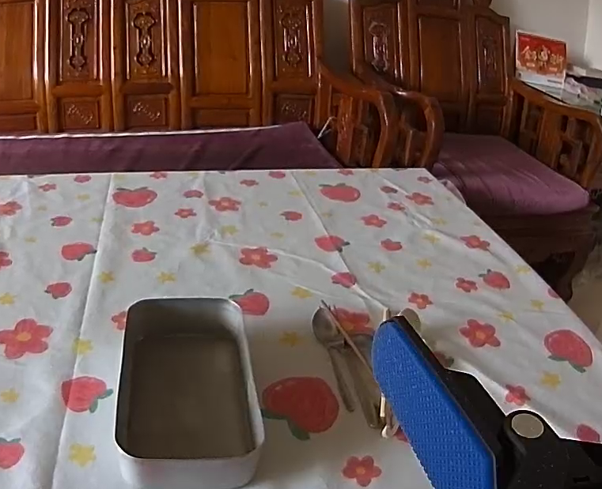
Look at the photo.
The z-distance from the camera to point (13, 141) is 1.285 m.
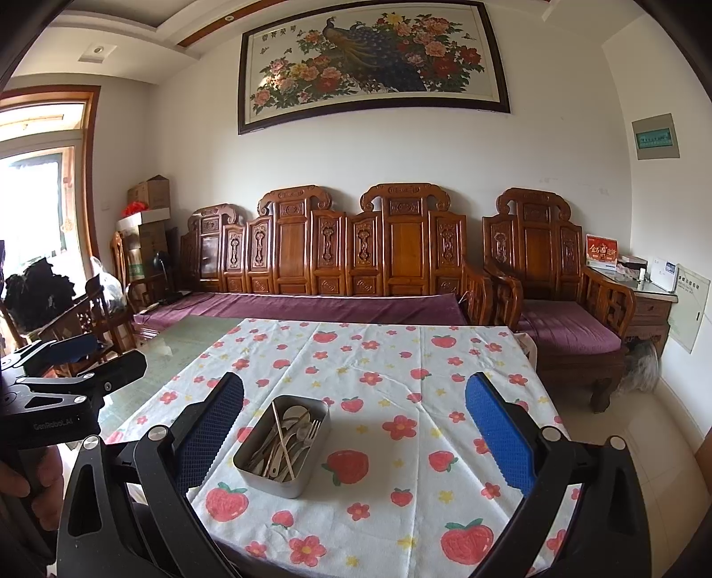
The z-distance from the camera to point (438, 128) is 1.327 m.
